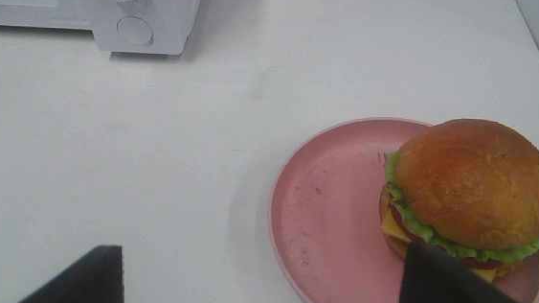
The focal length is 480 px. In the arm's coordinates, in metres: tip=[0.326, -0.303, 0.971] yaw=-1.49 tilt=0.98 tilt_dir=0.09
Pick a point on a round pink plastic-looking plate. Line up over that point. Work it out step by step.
Round pink plastic-looking plate: at (339, 231)
Spot straight below the gripper: below the image
Error right in the image ~ 0.068 m
Error up in the image ~ 0.130 m
Image right, in the arm's axes = (cos(yaw), sin(yaw)) = (cos(-1.49), sin(-1.49)) = (0.081, -0.997)
Image up, in the arm's axes = (-sin(yaw), cos(yaw)) = (0.997, 0.081)
Move = error right * image right + error up * image up = 0.068 * (0.081, -0.997) + 0.130 * (0.997, 0.081) = (0.135, -0.057) m
Goal = tip + move = (0.326, -0.303) + (0.135, -0.057) = (0.461, -0.360) m
Distance to move = sqrt(0.135**2 + (-0.057)**2) = 0.147 m
Already lined up (within 0.02 m)? 0.147 >= 0.02, so no
